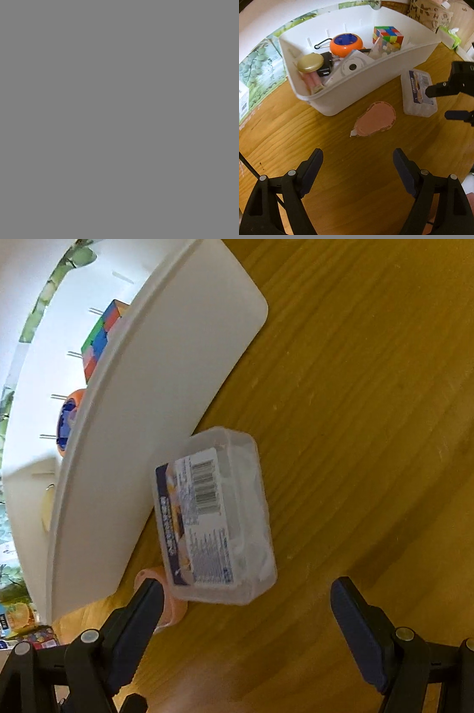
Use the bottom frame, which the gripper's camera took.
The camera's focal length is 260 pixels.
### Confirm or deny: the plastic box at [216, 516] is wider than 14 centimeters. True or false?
false

